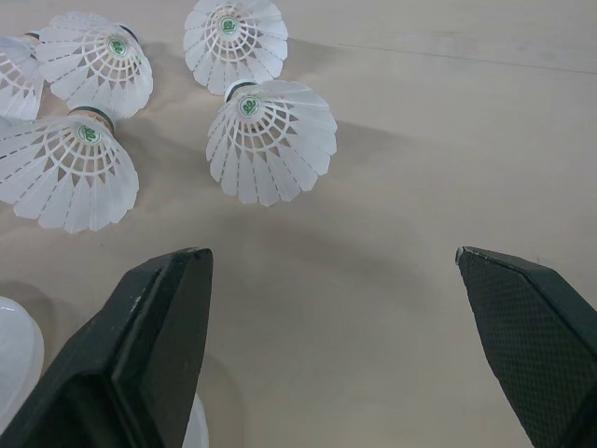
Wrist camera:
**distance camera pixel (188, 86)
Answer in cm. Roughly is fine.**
Approx. 25 centimetres

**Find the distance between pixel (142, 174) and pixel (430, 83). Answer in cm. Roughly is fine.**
Approx. 18 centimetres

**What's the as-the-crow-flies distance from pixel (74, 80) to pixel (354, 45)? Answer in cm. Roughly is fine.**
Approx. 19 centimetres

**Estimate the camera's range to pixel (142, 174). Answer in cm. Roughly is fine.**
Approx. 20 centimetres

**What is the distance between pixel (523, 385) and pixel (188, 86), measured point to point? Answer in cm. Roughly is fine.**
Approx. 25 centimetres

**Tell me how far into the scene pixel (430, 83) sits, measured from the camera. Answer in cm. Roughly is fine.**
Approx. 23 centimetres

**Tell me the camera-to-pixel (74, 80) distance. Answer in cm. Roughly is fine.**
Approx. 23 centimetres

